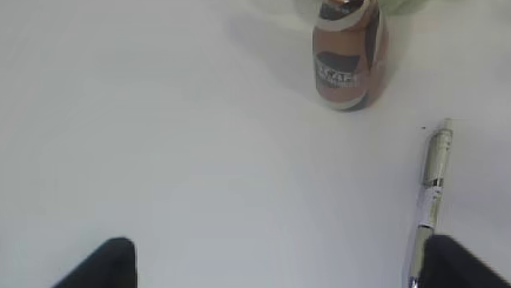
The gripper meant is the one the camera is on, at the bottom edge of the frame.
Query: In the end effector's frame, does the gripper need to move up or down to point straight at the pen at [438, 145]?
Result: You'd move down.
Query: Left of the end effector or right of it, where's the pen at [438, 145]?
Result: Going by the photo, right.
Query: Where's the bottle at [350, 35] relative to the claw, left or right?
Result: Confirmed: right.
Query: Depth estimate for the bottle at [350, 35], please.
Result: Estimated at 396 millimetres.
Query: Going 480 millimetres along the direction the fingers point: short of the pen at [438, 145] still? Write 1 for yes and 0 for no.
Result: 0
